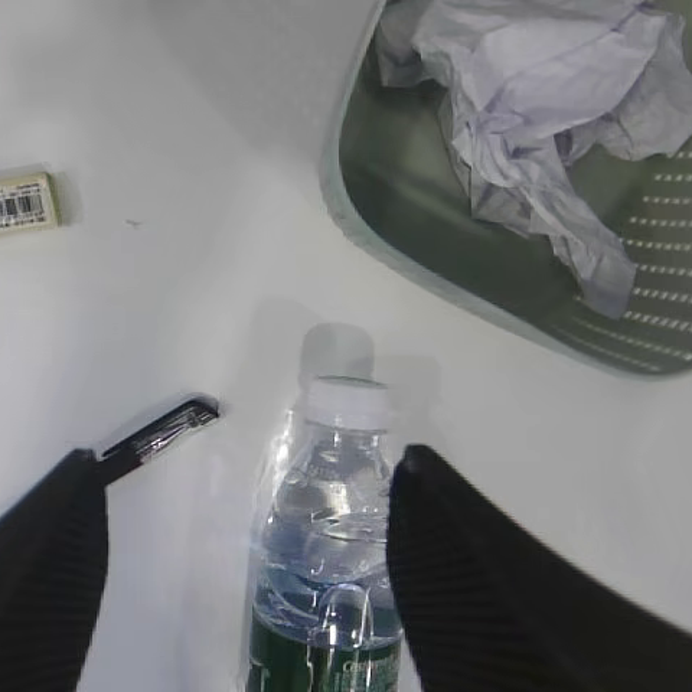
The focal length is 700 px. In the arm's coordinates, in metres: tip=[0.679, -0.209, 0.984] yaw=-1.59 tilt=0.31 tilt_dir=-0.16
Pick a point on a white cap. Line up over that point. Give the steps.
White cap: pixel (340, 402)
Spot straight below the gripper: (219, 325)
Gap right in the picture ≈ 0.045 m
Gap up in the picture ≈ -0.025 m
Picture right, in the arm's axes = (cos(yaw), sin(yaw)) = (cos(-1.59), sin(-1.59)) = (-0.019, -1.000)
Picture up, in the arm's axes = (-sin(yaw), cos(yaw)) = (1.000, -0.019)
Move = gap right × picture right + gap up × picture up = 0.045 × (-0.019, -1.000) + (-0.025) × (1.000, -0.019) = (-0.026, -0.045) m
Goal = tip + move = (0.679, -0.209) + (-0.026, -0.045) = (0.653, -0.254) m
Length of the move = √((-0.026)² + (-0.045)²) = 0.052 m
Lined up to begin with (within 0.02 m)? 0.052 ≥ 0.02, so no
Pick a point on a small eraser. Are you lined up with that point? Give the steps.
Small eraser: pixel (10, 205)
Spot straight below the gripper: (219, 325)
Gap right in the picture ≈ -0.085 m
Gap up in the picture ≈ 0.051 m
Picture right, in the arm's axes = (cos(yaw), sin(yaw)) = (cos(-1.59), sin(-1.59)) = (-0.019, -1.000)
Picture up, in the arm's axes = (-sin(yaw), cos(yaw)) = (1.000, -0.019)
Move = gap right × picture right + gap up × picture up = -0.085 × (-0.019, -1.000) + 0.051 × (1.000, -0.019) = (0.053, 0.084) m
Goal = tip + move = (0.679, -0.209) + (0.053, 0.084) = (0.732, -0.125) m
Length of the move = √(0.053² + 0.084²) = 0.099 m
Lined up (within 0.02 m)? 0.099 ≥ 0.02, so no
